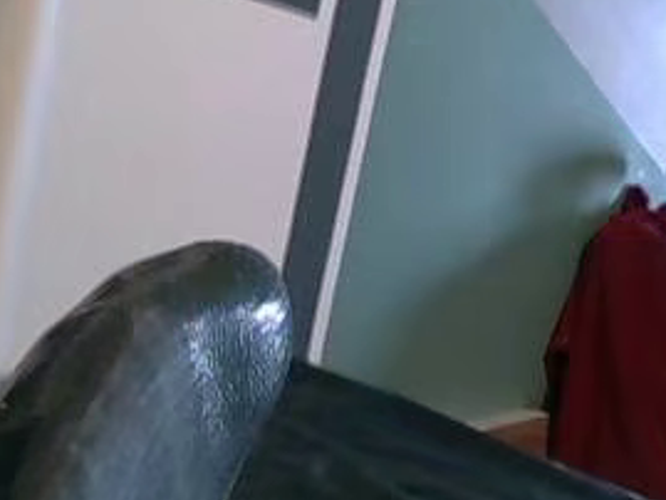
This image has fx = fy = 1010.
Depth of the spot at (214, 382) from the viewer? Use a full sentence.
The distance between the camera and the spot at (214, 382) comes out to 85 mm.
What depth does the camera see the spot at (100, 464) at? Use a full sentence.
The distance from the camera to the spot at (100, 464) is 68 mm.
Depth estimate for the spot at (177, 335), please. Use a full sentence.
Along the camera's viewing axis, the spot at (177, 335) is 80 mm out.
